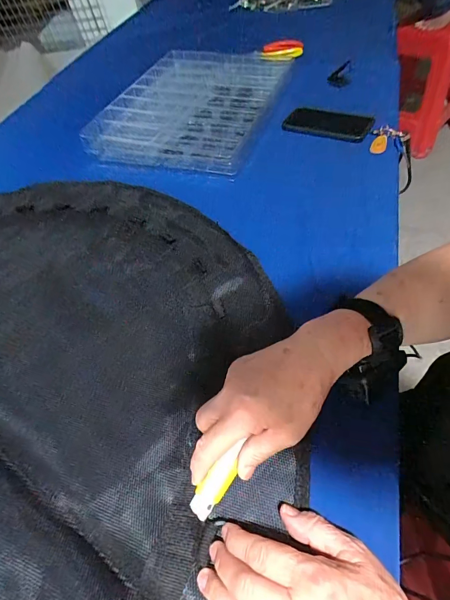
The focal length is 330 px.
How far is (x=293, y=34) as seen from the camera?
127.4cm

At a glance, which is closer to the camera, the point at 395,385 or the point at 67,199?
the point at 395,385

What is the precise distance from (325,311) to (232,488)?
59.7 centimetres

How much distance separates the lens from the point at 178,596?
274mm

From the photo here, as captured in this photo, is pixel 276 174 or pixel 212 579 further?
pixel 276 174

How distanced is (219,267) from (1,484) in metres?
0.348

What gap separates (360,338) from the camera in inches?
11.09

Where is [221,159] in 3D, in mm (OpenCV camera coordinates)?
(-7, -258, 603)

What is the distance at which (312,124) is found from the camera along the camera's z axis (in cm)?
73.2

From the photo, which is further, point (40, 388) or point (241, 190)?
point (241, 190)

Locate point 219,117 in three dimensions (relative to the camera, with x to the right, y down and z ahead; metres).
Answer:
(-0.011, -0.382, 0.688)

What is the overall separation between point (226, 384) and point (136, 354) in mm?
164

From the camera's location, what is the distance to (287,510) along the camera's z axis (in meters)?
0.287

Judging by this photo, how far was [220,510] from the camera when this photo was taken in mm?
303

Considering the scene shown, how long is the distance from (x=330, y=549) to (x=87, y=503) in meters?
0.230

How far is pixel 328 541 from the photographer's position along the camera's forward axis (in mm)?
263

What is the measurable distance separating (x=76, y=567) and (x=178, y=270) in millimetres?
345

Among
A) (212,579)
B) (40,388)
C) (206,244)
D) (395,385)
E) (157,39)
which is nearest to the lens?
(212,579)

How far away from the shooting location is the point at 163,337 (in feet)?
1.417

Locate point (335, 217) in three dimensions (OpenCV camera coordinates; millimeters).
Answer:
(234, -175, 694)

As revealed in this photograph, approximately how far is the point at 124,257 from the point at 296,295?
465mm

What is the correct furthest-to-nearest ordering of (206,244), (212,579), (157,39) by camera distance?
(157,39)
(206,244)
(212,579)

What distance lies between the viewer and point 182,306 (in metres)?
0.449
